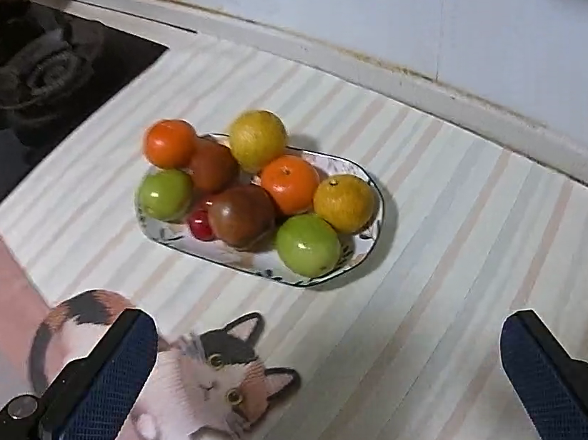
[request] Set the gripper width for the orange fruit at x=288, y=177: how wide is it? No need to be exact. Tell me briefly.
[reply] About 51 mm across.
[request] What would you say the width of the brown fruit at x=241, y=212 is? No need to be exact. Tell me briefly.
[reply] I'd put it at 63 mm.
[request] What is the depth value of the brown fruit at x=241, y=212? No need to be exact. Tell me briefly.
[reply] It's 404 mm away.
